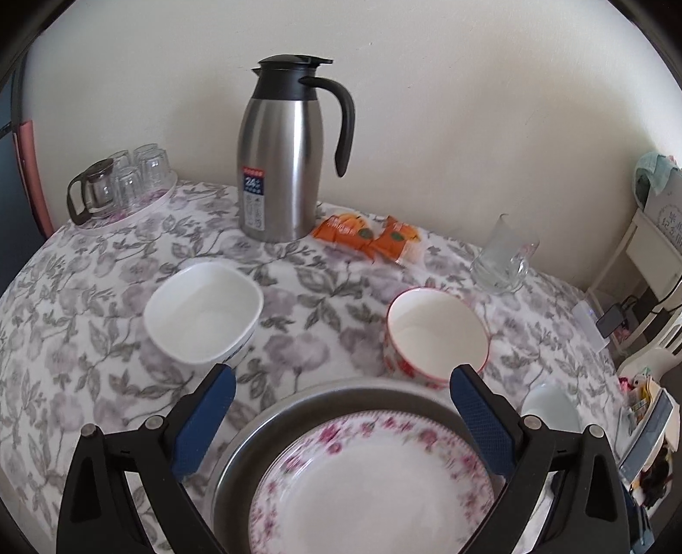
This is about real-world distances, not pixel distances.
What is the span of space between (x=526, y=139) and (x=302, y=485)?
596 mm

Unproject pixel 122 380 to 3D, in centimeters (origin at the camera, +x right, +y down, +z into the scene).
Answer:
(-23.4, 10.6, 19.5)

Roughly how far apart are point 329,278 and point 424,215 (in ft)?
0.917

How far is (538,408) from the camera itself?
212 millimetres

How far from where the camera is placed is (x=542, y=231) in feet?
1.507

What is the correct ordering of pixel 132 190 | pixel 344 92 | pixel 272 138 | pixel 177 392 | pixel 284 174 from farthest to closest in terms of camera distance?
pixel 132 190 → pixel 284 174 → pixel 272 138 → pixel 344 92 → pixel 177 392

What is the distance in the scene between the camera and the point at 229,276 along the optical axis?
25.8 centimetres

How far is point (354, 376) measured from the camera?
0.257m

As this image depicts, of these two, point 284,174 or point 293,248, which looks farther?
point 293,248

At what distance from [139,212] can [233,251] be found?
0.785 feet

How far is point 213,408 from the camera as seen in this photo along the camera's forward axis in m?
0.083

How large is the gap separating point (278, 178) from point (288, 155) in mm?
33

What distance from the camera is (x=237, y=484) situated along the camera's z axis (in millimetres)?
125

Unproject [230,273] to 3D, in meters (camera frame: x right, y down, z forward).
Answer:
(-0.114, -0.004, 0.256)

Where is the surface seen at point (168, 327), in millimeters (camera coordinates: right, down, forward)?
(-182, 50, 232)

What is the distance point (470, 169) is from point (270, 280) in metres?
0.406

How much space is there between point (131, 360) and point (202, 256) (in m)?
0.182

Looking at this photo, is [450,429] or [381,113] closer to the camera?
[450,429]

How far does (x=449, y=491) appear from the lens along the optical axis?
150 mm

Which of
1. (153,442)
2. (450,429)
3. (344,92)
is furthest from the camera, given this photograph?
(344,92)

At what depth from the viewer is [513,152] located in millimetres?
383

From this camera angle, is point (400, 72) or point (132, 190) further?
point (132, 190)

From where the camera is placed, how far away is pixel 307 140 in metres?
0.317
